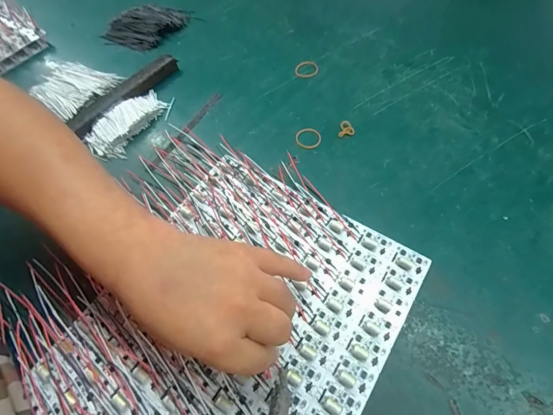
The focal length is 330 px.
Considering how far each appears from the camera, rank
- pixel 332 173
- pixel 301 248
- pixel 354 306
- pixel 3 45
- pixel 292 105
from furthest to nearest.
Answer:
pixel 3 45, pixel 292 105, pixel 332 173, pixel 301 248, pixel 354 306

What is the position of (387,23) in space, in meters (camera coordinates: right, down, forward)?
(0.165, -0.273, 0.490)

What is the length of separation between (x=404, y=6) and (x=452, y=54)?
0.12 metres

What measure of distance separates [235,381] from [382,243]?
0.18 meters

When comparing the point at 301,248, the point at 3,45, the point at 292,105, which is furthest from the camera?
the point at 3,45

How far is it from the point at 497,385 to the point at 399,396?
0.08 m

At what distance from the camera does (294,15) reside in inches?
20.38

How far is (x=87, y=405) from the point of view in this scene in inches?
10.42

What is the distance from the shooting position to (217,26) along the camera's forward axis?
20.38 inches

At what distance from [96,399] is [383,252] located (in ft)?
0.90

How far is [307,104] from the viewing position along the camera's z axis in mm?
417

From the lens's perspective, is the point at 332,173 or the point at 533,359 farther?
the point at 332,173

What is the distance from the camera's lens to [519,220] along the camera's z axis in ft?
1.05

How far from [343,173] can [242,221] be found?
12.1cm

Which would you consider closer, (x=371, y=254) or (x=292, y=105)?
(x=371, y=254)

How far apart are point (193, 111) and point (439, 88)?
0.31 meters

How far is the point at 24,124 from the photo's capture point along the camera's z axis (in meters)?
0.24

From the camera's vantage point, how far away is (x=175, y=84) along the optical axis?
45.7 cm

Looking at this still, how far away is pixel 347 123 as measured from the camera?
38.9 centimetres

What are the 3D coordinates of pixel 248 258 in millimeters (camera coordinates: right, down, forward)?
(-19, 36, 231)

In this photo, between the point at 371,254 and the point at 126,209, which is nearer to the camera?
the point at 126,209

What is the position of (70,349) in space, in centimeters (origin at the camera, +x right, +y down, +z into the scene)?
(-17.9, 12.3, 28.7)

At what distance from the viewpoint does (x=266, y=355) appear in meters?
0.23
